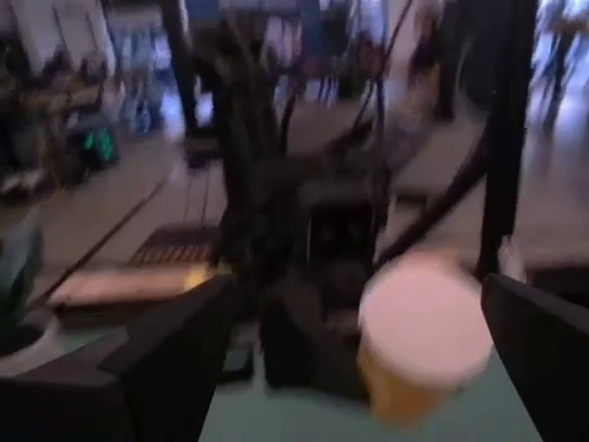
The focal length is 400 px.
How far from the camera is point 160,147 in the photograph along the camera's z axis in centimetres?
496.4

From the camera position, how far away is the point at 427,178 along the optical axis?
86.7cm

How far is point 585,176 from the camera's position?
2.902 meters

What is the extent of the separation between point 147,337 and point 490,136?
0.505 metres

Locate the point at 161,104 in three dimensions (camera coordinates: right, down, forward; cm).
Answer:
(-156.9, -137.5, 484.2)

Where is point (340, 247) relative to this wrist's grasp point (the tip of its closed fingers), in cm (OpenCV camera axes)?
(1.2, -0.3, 15.0)

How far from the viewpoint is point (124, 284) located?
0.705 m

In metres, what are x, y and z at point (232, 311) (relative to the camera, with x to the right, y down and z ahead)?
(-0.016, 0.024, 0.108)

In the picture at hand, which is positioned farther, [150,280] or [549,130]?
[549,130]

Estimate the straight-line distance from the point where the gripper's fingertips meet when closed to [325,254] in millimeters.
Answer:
150

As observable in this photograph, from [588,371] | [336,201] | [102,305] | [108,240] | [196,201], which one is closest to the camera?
[588,371]

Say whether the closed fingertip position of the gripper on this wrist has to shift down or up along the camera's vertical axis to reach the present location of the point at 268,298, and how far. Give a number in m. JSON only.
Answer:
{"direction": "down", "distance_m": 0.023}

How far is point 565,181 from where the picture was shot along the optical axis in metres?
2.864

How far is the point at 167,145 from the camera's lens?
494.4cm

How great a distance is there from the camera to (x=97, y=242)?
2.799 metres

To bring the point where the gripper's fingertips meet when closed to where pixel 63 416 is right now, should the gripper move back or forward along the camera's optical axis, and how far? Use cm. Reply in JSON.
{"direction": "back", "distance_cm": 5.8}

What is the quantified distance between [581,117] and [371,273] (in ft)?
14.541

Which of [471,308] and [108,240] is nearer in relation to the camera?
[471,308]

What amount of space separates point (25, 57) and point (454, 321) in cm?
492.0

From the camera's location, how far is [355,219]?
25.3 cm

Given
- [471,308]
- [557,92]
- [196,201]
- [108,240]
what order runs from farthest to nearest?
[557,92]
[196,201]
[108,240]
[471,308]

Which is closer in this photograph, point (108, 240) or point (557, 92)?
point (108, 240)

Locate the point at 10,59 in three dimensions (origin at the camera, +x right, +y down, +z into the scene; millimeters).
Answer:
(-2575, -1468, 3797)

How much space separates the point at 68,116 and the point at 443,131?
3.955 m

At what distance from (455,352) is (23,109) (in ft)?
14.577

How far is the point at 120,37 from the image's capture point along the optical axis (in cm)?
451.7

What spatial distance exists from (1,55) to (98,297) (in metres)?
4.148
